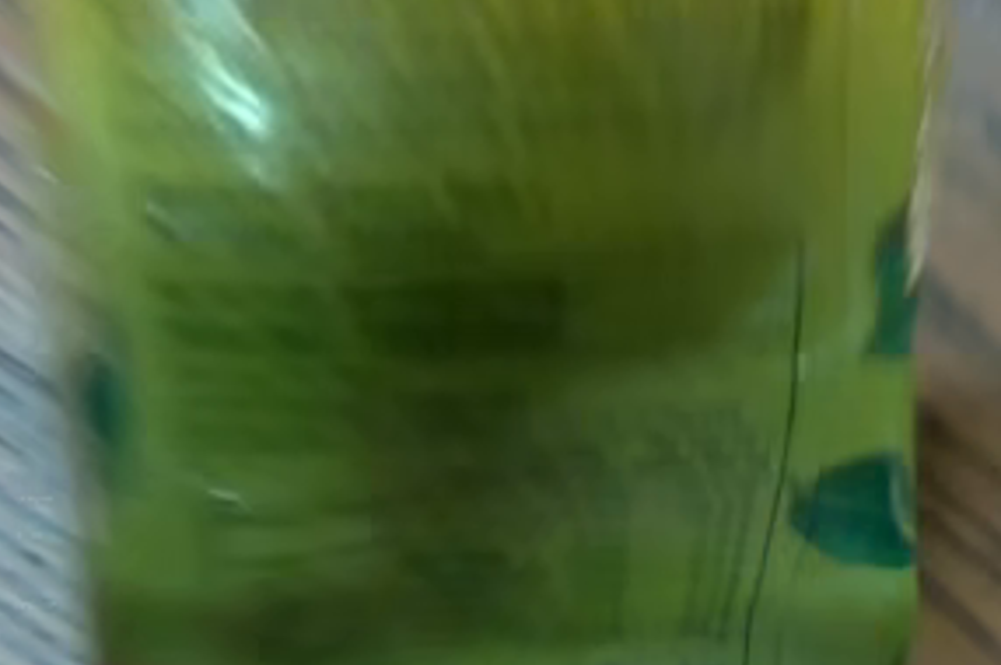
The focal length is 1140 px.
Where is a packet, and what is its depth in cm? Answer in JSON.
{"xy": [481, 40], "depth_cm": 9.7}
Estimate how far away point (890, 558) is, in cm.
11.7
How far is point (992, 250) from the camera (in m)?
0.107
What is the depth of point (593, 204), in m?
0.103
